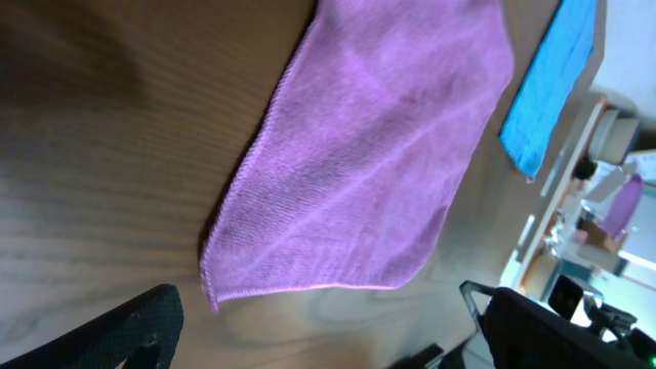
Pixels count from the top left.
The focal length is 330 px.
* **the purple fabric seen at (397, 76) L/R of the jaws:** Right
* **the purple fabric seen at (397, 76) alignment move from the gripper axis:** Right by 5 centimetres and up by 4 centimetres
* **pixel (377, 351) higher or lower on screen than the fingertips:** Lower
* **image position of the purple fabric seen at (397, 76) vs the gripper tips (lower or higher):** Higher
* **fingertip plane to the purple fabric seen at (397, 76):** 19 centimetres
